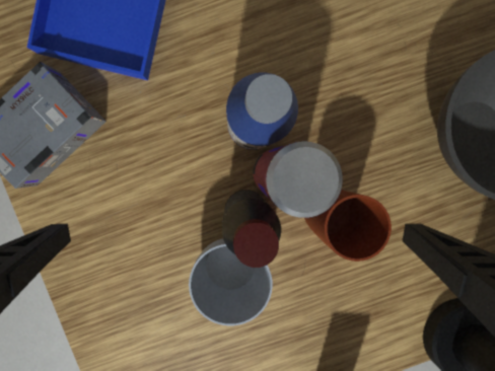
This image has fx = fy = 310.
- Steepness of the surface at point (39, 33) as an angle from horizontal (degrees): 87
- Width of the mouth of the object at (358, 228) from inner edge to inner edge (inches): 2.1
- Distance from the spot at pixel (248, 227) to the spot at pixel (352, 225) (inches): 6.8
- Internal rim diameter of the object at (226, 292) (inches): 3.0
